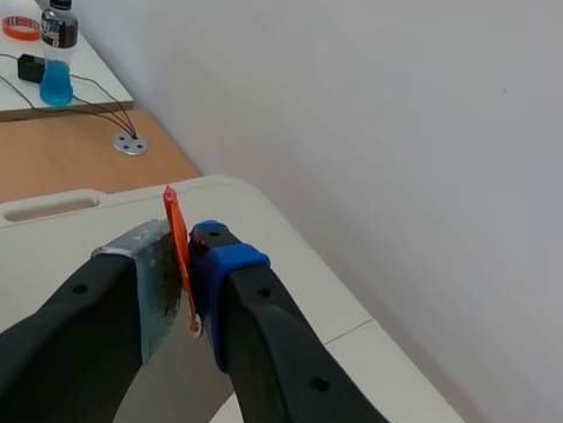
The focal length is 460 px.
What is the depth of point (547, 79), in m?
0.46
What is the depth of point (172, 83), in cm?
97.1
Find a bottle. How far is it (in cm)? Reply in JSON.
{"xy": [57, 19], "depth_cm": 84.5}
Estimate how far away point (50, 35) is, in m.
0.86
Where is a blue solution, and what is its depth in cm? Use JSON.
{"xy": [54, 84], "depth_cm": 94.6}
